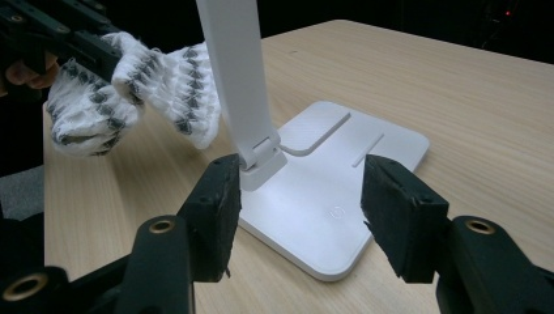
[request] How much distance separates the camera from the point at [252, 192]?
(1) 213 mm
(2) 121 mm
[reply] (1)
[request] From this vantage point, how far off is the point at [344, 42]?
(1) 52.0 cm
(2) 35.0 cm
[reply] (1)
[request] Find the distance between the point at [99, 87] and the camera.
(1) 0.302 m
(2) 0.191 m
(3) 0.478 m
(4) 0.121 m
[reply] (2)
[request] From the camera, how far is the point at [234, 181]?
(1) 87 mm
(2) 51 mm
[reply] (1)
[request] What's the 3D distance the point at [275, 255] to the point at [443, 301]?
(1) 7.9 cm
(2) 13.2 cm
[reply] (2)
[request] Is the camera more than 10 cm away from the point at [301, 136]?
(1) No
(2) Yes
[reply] (2)
